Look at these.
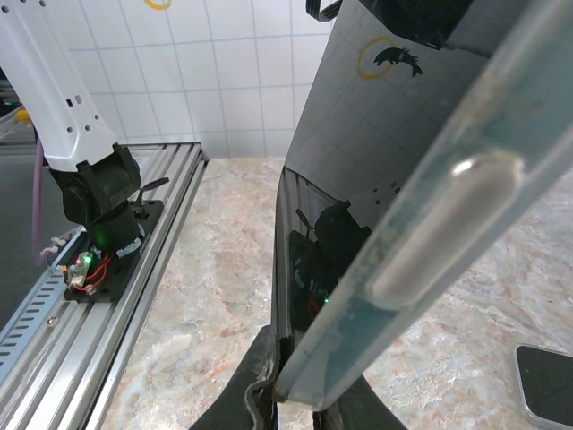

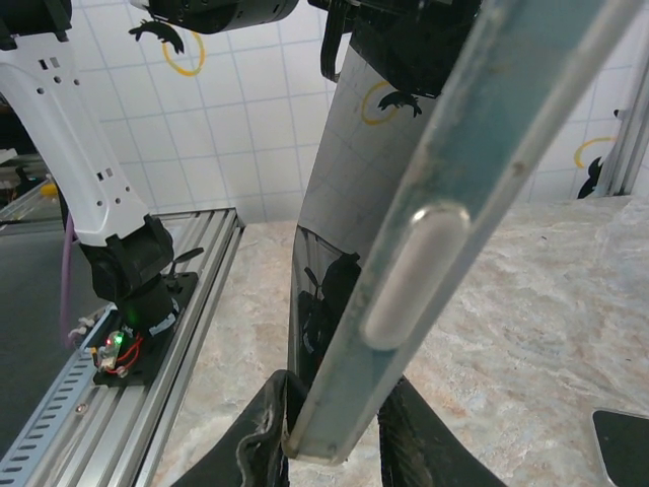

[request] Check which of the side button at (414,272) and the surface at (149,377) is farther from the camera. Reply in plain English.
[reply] Of the two, the side button at (414,272) and the surface at (149,377), the farther is the surface at (149,377).
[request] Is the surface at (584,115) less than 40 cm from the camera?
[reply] No
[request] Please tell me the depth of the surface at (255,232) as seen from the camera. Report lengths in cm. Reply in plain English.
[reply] Relative to the camera, the surface at (255,232) sits at a depth of 70.2 cm.
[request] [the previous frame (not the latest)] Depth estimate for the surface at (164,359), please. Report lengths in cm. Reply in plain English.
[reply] The surface at (164,359) has a depth from the camera of 36.1 cm.
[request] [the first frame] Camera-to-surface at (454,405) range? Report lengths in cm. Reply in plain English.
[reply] The range from the camera to the surface at (454,405) is 31.5 cm.
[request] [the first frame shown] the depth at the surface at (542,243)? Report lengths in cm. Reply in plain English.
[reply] The surface at (542,243) sits 47.5 cm from the camera.
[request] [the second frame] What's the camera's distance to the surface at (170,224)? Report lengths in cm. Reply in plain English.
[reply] The distance from the camera to the surface at (170,224) comes out to 75.6 cm.
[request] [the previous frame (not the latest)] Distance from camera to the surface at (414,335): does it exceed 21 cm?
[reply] Yes
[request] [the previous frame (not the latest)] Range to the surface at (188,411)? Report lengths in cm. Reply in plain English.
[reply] The surface at (188,411) is at a depth of 31.9 cm.
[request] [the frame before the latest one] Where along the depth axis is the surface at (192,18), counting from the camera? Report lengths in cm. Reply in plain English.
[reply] The image puts the surface at (192,18) at a depth of 59.6 cm.
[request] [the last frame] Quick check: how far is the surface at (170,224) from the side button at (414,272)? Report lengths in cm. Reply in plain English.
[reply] The distance from the surface at (170,224) to the side button at (414,272) is 76.8 cm.
